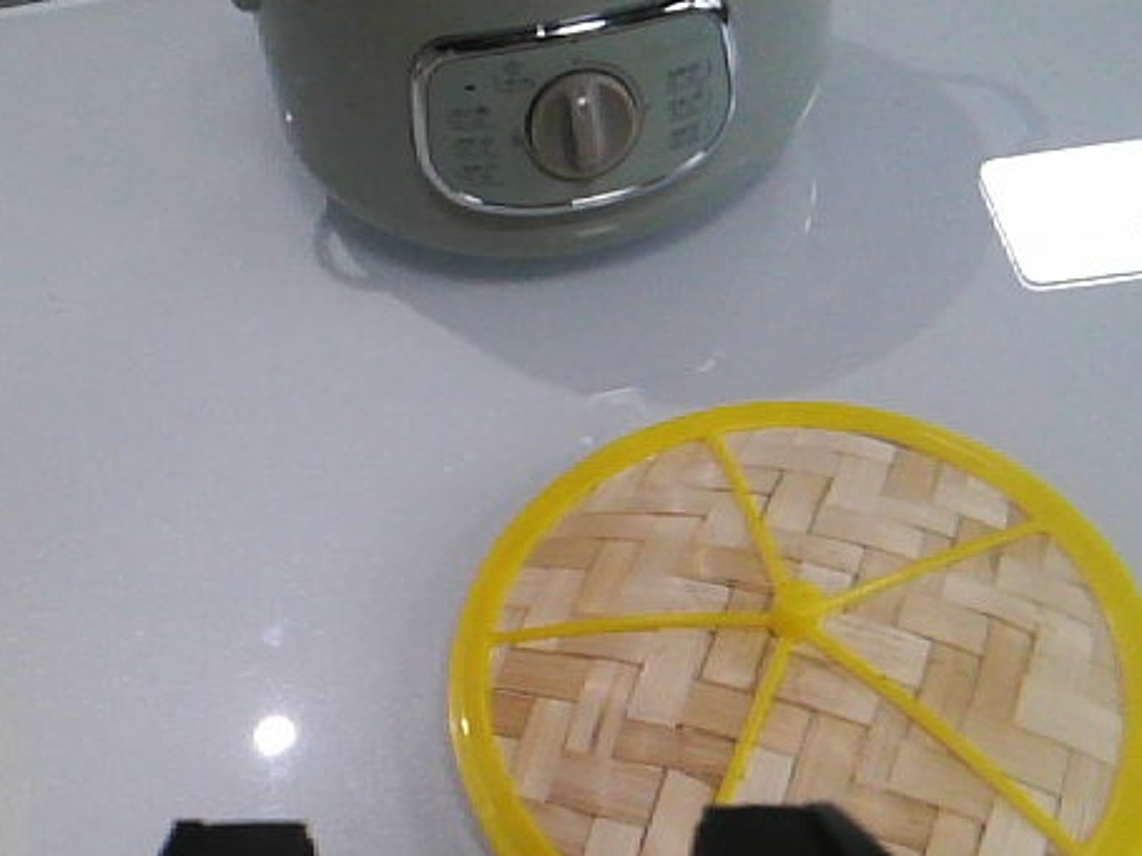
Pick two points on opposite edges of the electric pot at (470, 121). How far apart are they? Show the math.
Actual size ≈ 21.2 cm
Edge pixels: (287, 125), (794, 125)
Size in the image = 794 - 287 = 507 px
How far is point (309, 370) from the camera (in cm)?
52.7
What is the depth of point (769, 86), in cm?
49.1
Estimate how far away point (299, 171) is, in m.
0.61
